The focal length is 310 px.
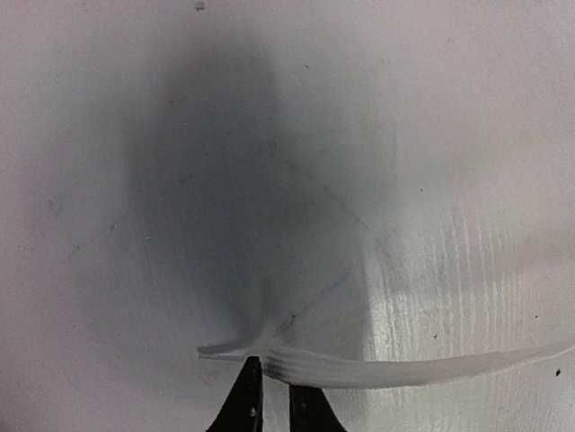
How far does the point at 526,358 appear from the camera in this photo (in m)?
0.10

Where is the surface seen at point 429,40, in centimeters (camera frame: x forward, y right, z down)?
(9.0, 5.4, -6.1)

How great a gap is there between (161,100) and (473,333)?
0.477ft

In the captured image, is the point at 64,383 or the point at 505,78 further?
the point at 64,383

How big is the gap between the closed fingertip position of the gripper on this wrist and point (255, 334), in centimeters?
1.4

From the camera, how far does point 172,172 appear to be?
0.325 ft

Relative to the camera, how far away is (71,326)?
4.22 inches

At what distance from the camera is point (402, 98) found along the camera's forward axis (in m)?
0.09

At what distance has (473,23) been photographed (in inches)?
3.46

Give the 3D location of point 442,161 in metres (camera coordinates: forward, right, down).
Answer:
(0.093, 0.055, -0.017)

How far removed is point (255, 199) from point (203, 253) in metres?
0.03

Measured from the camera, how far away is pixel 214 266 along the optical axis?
0.329 feet

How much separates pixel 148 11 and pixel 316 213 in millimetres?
102

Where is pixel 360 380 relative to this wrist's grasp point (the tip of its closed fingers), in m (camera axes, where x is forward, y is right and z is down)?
(0.006, 0.030, 0.012)

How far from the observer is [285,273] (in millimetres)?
99

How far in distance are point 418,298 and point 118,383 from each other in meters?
0.13

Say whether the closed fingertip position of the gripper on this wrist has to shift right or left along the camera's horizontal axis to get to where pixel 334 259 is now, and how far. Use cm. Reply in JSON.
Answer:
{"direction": "right", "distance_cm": 1.7}

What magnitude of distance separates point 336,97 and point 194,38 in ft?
0.18

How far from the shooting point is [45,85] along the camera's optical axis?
10.1 cm

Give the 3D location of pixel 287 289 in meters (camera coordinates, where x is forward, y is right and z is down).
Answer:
(0.099, 0.003, 0.026)

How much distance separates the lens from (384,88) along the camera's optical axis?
3.65 inches

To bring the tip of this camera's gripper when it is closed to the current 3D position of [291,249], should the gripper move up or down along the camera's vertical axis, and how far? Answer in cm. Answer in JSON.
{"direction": "up", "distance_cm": 3.9}

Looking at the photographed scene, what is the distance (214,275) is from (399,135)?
0.254 feet
